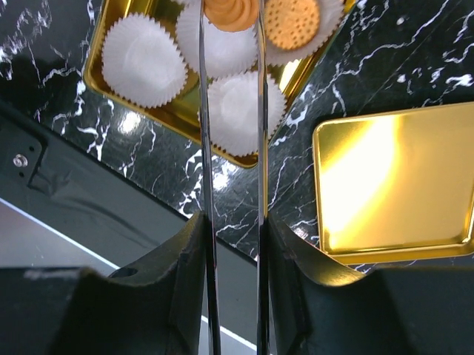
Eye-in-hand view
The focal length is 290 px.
hmm, the orange cookie at (292, 20)... left of my hand or right? Answer in a sentence. Horizontally, the orange cookie at (292, 20) is offset from the gripper to the right.
How far do I shift left or right to line up with the yellow tray at (394, 171)? Answer in a sentence. Measured left/right from the fingertips, the yellow tray at (394, 171) sits 165 mm right.
Distance the end effector must still advance to draw even with the yellow tray at (394, 171)? Answer in a sentence. Only counting the approach direction, the yellow tray at (394, 171) is forward of the fingertip plane by 121 mm.
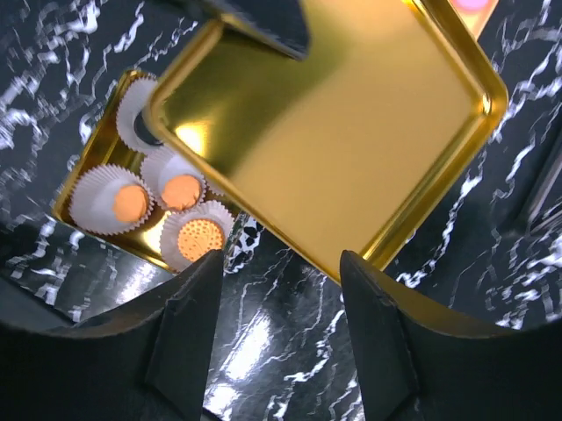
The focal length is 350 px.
hmm, the yellow tray at (340, 145)... left of my hand or right? Answer in a sentence. Horizontally, the yellow tray at (340, 145) is offset from the gripper to the right.
How far do I shift left or right to line up with the orange cookie at (202, 236)? Answer in a sentence. Measured left/right from the fingertips, the orange cookie at (202, 236) sits 83 mm left.
Distance the end effector must still advance to draw even with the orange cookie at (202, 236)? Answer in a sentence. Only counting the approach direction, the orange cookie at (202, 236) is forward of the fingertip plane by 132 mm.
